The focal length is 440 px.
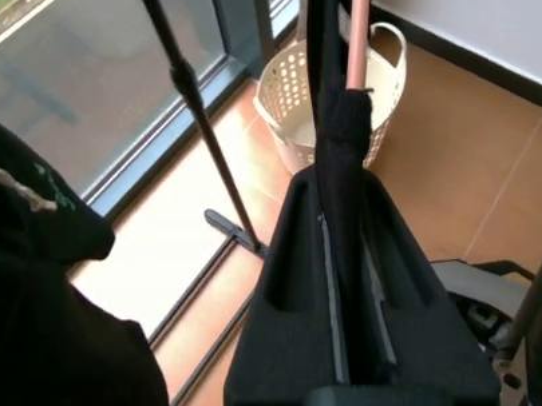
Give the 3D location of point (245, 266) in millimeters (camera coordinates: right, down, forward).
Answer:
(-75, 192, 1333)

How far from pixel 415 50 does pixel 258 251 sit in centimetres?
96.9

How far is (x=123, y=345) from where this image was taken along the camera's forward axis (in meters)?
0.518

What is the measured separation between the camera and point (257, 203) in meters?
1.433

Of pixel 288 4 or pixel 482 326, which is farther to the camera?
pixel 288 4

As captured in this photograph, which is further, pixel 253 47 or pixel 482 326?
pixel 253 47

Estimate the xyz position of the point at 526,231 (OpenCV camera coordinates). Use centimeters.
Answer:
(77.9, 8.8, 126.4)

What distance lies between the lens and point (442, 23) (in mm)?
1466

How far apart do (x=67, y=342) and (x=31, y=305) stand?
0.208 feet

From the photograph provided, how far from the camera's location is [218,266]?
1.341 m

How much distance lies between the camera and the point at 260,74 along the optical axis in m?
1.597

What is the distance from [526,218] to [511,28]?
600mm

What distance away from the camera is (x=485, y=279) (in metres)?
1.001

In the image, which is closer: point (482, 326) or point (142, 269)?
point (482, 326)

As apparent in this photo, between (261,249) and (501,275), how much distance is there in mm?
672

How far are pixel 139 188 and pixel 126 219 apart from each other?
0.111 m

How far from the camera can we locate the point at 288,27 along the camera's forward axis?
162.5cm

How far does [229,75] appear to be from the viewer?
159.5 cm

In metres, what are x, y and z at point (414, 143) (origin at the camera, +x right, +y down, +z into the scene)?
(0.484, -0.202, 1.434)

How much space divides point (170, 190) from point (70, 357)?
1115 mm

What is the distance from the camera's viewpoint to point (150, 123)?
151.4cm
